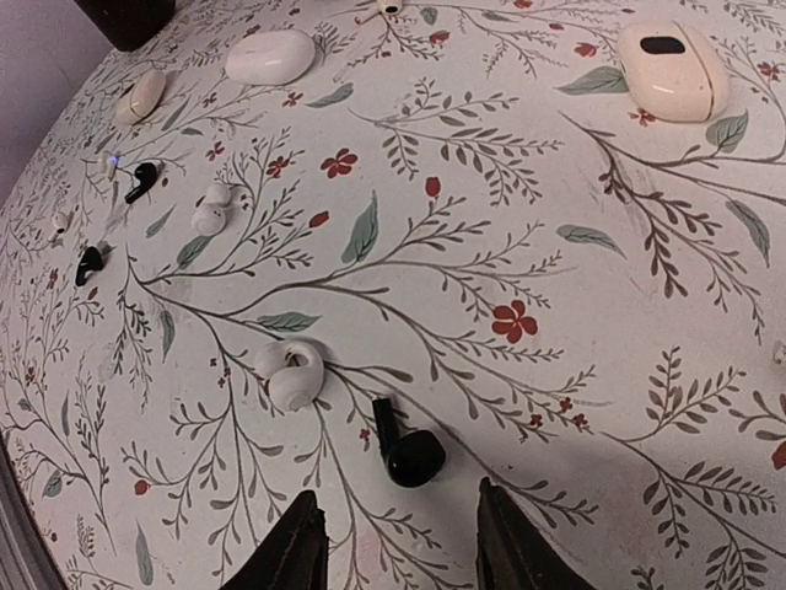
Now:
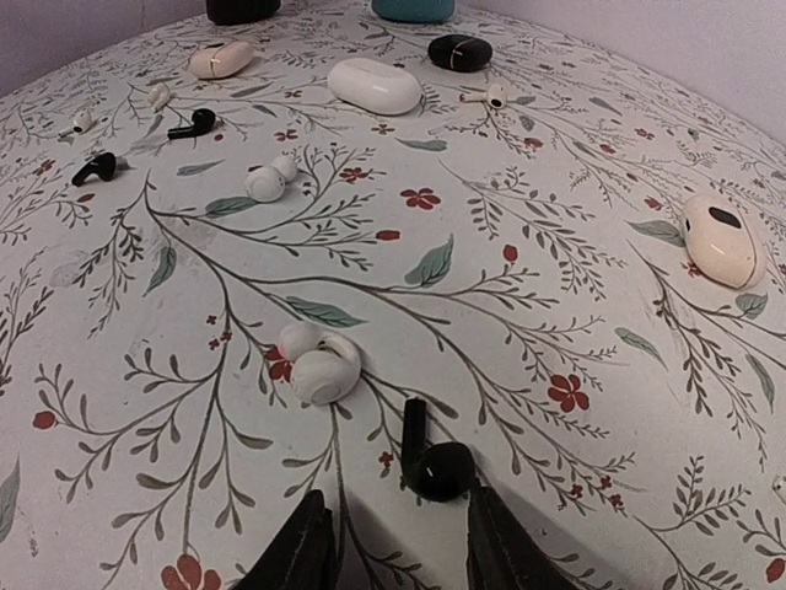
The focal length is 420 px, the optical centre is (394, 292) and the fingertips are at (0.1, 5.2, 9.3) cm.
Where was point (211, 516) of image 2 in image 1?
[263, 516]
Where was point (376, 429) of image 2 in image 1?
[351, 411]
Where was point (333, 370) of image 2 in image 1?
[295, 383]
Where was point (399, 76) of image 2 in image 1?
[283, 42]
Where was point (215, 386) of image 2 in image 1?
[233, 416]
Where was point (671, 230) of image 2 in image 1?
[611, 75]
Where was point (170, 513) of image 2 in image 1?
[238, 522]
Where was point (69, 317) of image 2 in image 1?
[123, 402]
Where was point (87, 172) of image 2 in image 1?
[83, 271]
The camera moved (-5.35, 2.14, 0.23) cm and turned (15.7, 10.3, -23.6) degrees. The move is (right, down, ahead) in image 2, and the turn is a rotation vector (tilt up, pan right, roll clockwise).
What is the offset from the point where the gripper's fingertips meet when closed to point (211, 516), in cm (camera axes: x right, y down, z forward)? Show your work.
Match in image 1: (263, 516)
Lens distortion: too large to triangulate
Depth ≈ 9.3 cm
Right of the camera ≈ -4.8 cm
Down from the camera ≈ 5.9 cm
Offset = (right, down, depth) − fingertips = (-4.8, 5.9, 9.3) − (0.1, 5.2, 9.3) = (-4.9, 0.7, 0.0) cm
Would closing now pinch that exact spot? maybe
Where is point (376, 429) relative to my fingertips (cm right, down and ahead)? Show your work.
Match in image 1: (351, 411)
Lens distortion: small
Without the rotation = (351, 411) rotated by (-15.7, -10.3, 23.6) degrees = (185, 505)
Parallax in x = 185 − 376 = -191 px
Pixels from centre = 185 − 394 = -209 px
Depth = (focal length × move right − pixels from centre × move ahead) / parallax = (420 × (-5.35) − (-209) × 0.23) / (-191) = (-2247 − (-48.07)) / (-191) = -2198.93 / (-191) = 11.5 cm
Right of the camera = (x − centre x) × depth / focal length = (376 − 394) × 11.5 / 420 = -0.5 cm
Down from the camera = (y − centre y) × depth / focal length = (429 − 292) × 11.5 / 420 = 3.8 cm
Offset = (right, down, depth) − fingertips = (-0.5, 3.8, 11.5) − (0.1, 5.2, 9.3) = (-0.6, -1.4, 2.2) cm
Would closing now pinch that exact spot? no
